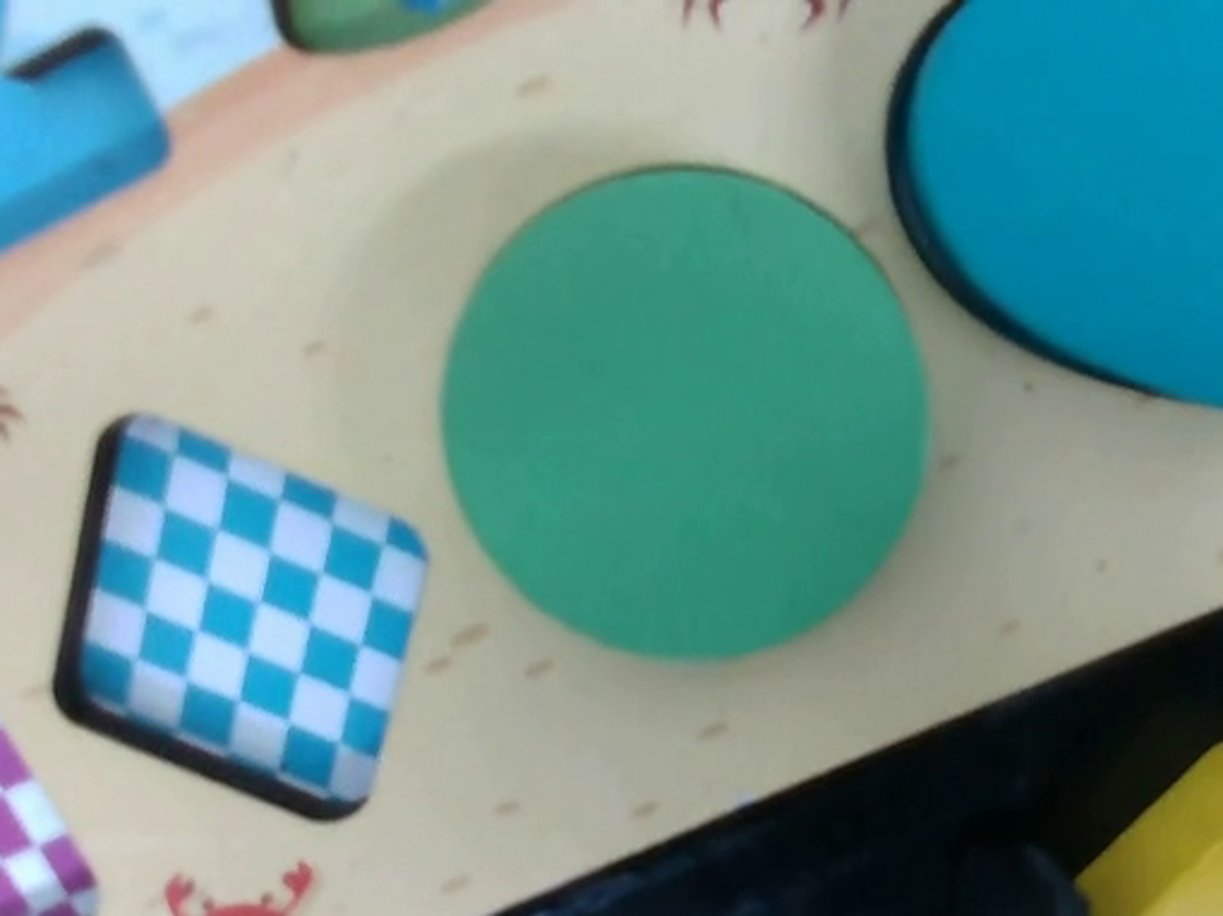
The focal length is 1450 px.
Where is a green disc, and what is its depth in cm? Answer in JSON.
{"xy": [684, 408], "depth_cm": 9.8}
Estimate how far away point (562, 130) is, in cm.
10.1
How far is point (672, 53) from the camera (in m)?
0.100
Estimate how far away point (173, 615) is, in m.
0.113
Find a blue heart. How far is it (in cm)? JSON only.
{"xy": [1195, 169], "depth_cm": 9.5}
